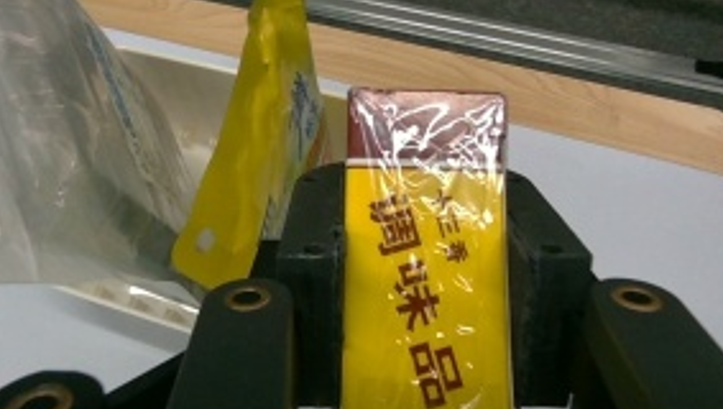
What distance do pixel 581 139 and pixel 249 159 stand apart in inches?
12.86

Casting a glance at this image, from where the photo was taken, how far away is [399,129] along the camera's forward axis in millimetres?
89

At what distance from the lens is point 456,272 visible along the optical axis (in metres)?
0.09

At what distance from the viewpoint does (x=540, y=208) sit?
90 millimetres

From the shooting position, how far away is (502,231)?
3.41 inches

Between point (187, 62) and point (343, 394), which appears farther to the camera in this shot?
point (187, 62)

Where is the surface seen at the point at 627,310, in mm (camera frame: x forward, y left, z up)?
(71, -34, -13)

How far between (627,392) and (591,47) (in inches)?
50.35

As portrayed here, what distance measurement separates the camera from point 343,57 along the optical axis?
18.42 inches

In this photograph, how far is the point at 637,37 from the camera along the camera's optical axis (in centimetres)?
121.2

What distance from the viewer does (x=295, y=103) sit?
0.20 meters

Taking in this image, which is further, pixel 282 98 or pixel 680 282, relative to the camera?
pixel 680 282

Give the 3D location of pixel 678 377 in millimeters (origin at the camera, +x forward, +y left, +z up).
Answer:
(59, -33, -18)

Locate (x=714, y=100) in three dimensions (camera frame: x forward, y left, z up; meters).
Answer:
(1.125, -0.723, 0.213)

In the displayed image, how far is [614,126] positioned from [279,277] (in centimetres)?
40.7

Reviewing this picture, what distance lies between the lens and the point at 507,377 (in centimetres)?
8.3

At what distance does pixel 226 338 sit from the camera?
6.6 centimetres

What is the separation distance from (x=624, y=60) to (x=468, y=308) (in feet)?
4.15

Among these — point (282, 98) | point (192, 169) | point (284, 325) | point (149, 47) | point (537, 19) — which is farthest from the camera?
point (537, 19)

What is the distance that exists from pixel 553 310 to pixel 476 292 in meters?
0.01

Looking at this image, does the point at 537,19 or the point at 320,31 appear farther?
the point at 537,19

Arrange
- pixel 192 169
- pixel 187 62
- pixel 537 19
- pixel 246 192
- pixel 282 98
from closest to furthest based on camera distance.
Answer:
pixel 246 192
pixel 282 98
pixel 187 62
pixel 192 169
pixel 537 19

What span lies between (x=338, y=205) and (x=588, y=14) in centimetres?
134.1
